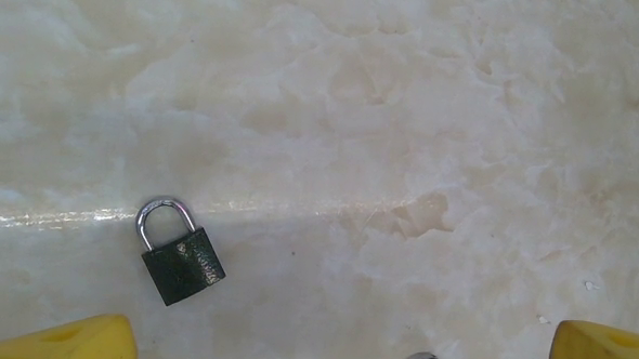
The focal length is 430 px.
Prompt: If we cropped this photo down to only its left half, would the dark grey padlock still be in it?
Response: Yes

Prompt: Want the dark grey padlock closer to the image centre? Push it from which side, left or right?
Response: Left

